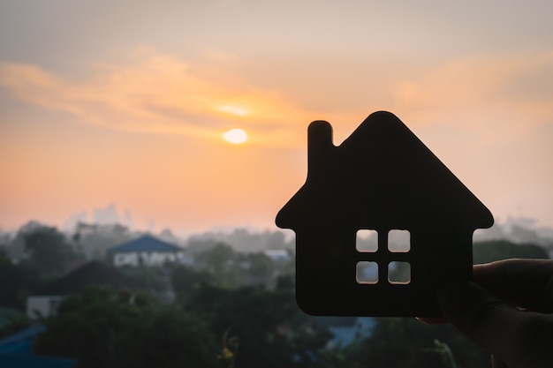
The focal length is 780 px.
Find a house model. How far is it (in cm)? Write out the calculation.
Pixel: (379, 222)
Endpoints: (368, 116), (388, 314)
Apparent size = sqrt((388 - 368)^2 + (314 - 116)^2) = 199 px
True size ≈ 8.7 cm
Distance from the camera = focal length * true size / apparent size = 780 * 8.7 / 199 = 34.1 cm
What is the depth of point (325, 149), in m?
0.35
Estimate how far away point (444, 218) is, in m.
0.34
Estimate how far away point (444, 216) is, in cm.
34.3
